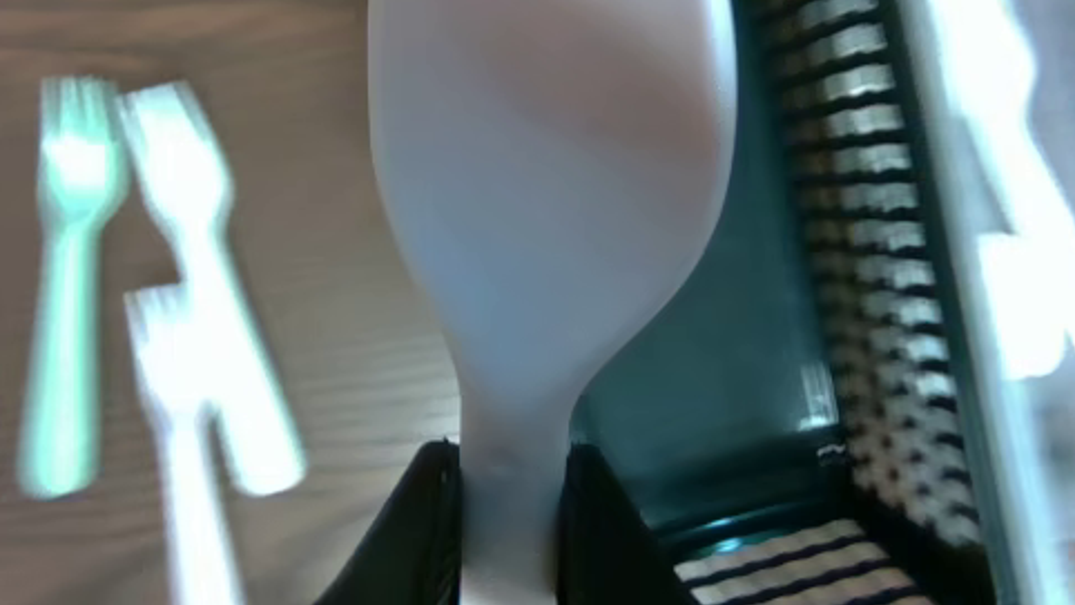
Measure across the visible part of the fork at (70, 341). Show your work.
Actual size ≈ 16.1 cm
Opposite edges: (61, 493), (87, 79)
Size in the image = √((87 - 61)² + (493 - 79)²) = 415 px
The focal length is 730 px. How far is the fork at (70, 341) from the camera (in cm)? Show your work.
Distance from the camera = focal length · actual size / size in the image = 730 · 16.1 / 415 = 28.3 cm
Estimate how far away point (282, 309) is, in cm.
28.4
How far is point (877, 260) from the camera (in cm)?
23.9
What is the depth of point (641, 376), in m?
0.287
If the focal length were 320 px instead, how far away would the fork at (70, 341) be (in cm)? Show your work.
Distance from the camera = focal length · actual size / size in the image = 320 · 16.1 / 415 = 12.4 cm
